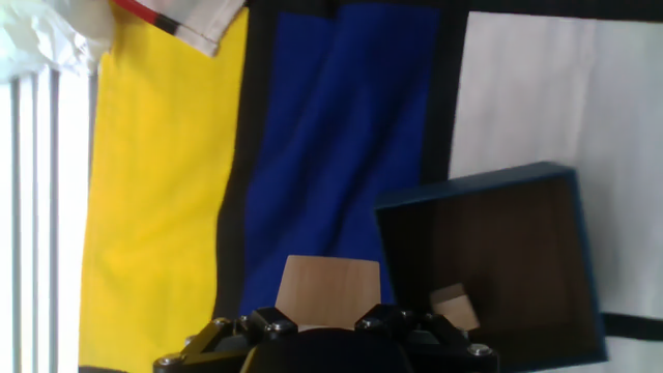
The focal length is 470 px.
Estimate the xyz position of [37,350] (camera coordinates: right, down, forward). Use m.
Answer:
(-0.297, 0.169, 0.470)

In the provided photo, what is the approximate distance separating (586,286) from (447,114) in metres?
0.17

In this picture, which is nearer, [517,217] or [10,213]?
[517,217]

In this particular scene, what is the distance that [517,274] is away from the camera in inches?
15.94

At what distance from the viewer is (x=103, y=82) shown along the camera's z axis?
16.74 inches

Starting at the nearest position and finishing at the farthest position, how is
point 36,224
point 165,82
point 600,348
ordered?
point 600,348 → point 165,82 → point 36,224

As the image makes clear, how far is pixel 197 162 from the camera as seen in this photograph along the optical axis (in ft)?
1.40

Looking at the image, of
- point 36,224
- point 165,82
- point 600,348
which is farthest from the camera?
point 36,224

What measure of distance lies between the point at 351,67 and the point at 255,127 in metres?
0.10

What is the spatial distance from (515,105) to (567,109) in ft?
0.13

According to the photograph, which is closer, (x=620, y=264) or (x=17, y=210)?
(x=620, y=264)

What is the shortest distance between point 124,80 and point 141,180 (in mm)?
91

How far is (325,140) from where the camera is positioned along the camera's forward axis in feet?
1.30

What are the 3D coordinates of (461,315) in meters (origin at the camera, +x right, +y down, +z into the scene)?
(0.104, 0.109, 0.384)

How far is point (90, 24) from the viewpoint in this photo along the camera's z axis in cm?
38.5

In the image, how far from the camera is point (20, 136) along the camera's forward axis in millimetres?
443

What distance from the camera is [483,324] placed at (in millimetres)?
414

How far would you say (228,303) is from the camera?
439 millimetres

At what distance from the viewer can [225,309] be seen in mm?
440

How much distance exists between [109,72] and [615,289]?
1.576 feet

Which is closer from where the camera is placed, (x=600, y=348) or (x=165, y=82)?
(x=600, y=348)

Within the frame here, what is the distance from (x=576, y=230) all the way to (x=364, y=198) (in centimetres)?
16.6

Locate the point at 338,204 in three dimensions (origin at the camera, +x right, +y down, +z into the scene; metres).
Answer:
(0.003, 0.020, 0.412)
